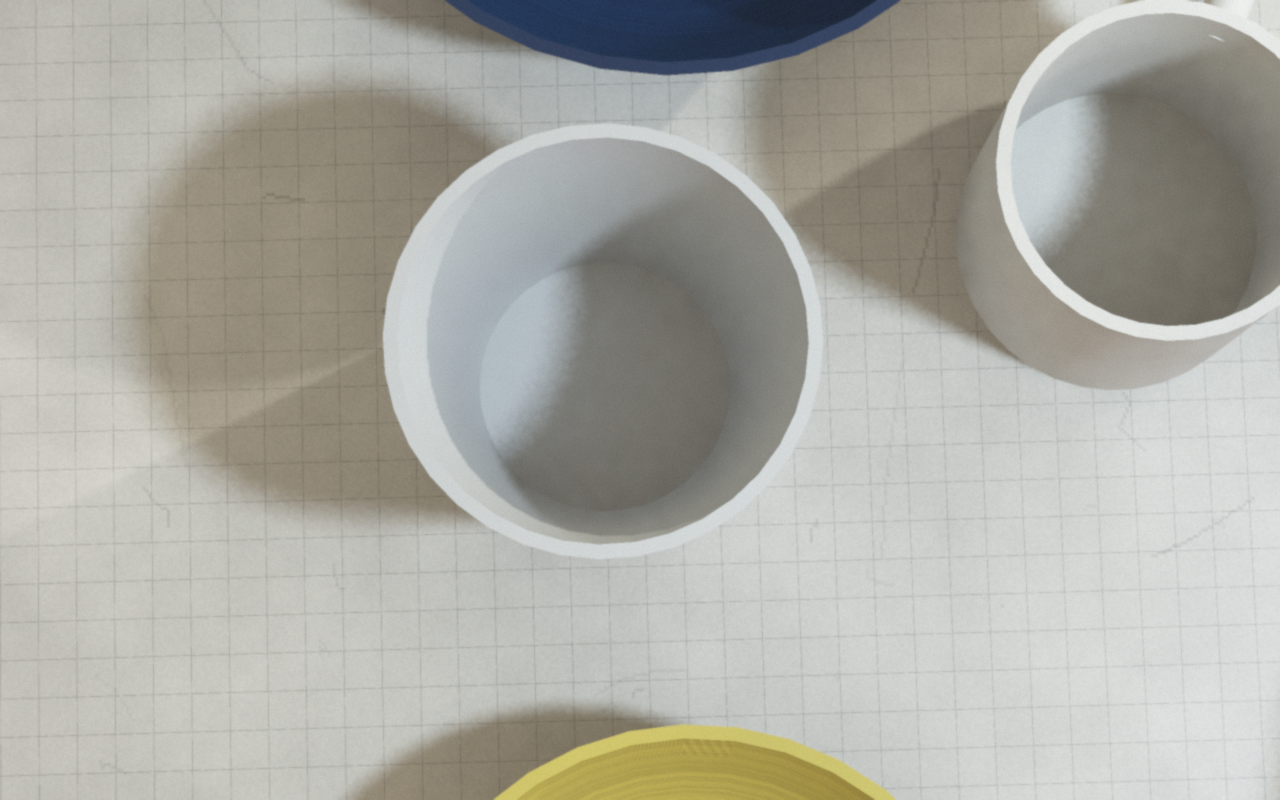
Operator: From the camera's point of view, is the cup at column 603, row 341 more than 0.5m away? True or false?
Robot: True
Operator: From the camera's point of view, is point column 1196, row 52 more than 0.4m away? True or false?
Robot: True
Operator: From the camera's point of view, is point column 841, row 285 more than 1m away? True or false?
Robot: False
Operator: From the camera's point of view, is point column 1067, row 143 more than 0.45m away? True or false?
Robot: True
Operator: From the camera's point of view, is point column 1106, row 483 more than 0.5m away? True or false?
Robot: True
